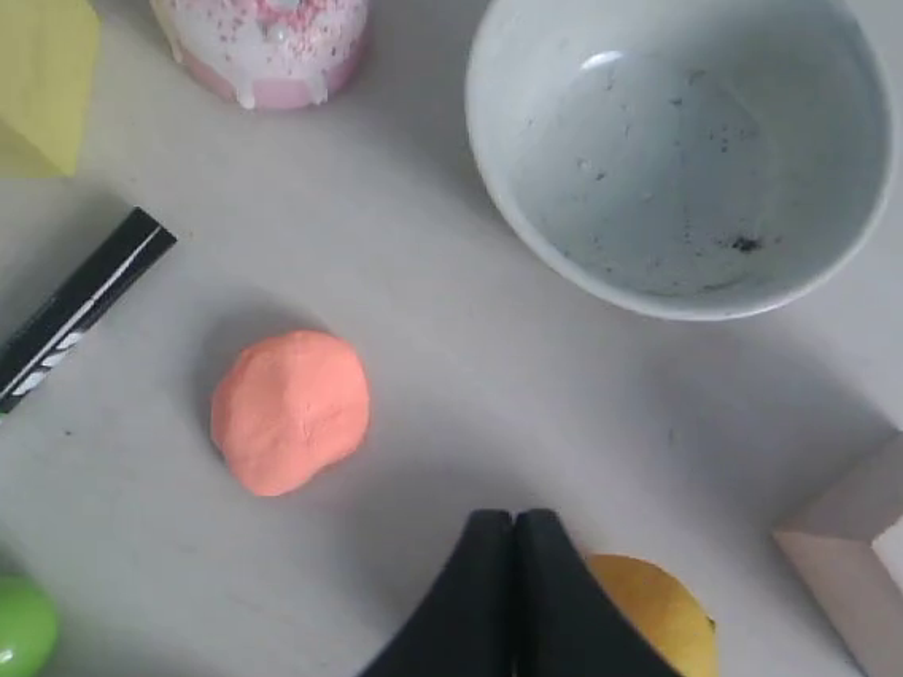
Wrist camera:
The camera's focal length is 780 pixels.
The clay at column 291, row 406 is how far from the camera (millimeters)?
About 238 mm.

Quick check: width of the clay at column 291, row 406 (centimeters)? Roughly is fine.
I'd say 5 cm.

